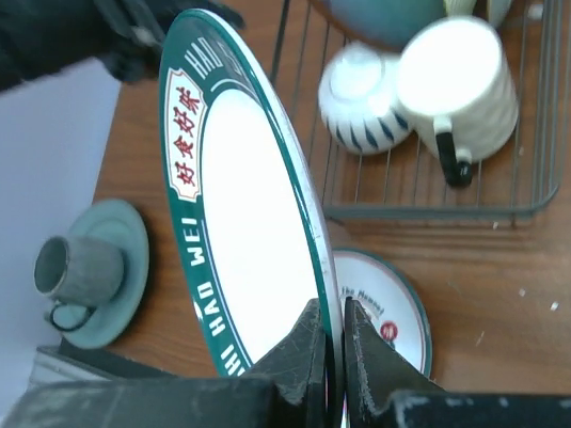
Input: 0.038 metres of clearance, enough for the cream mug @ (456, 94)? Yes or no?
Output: No.
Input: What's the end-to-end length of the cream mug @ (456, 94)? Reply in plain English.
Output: I make the cream mug @ (456, 94) about 0.114 metres.
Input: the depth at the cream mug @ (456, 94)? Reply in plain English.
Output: Depth: 0.309 metres.
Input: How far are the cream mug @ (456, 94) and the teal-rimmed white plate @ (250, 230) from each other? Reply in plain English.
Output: 0.194 metres
